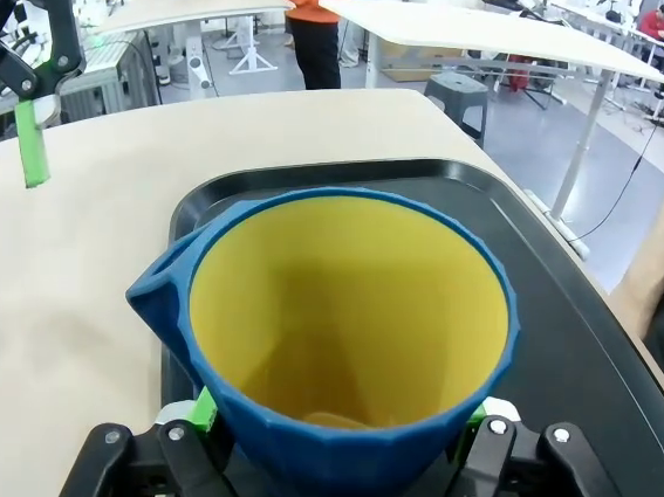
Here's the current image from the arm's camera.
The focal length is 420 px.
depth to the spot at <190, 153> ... 380 mm.
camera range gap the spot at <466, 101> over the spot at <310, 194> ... 1861 mm.
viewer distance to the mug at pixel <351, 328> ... 144 mm.
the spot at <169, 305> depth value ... 116 mm.
